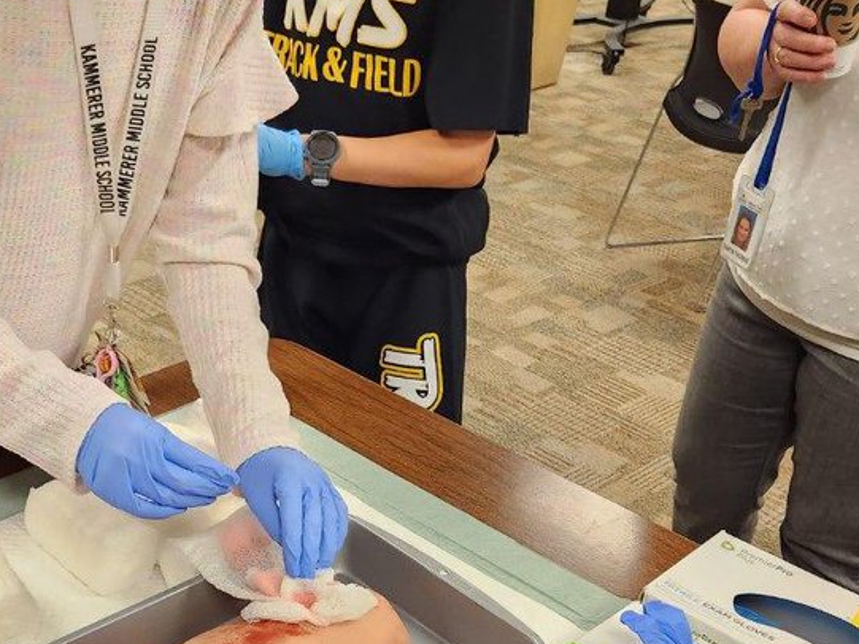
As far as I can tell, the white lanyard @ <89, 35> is 1.01 m from the camera.
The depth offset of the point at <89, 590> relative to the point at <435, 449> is -0.18 m.
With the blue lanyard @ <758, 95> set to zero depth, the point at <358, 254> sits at 0.22 m.
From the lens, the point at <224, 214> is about 1.17 m away.
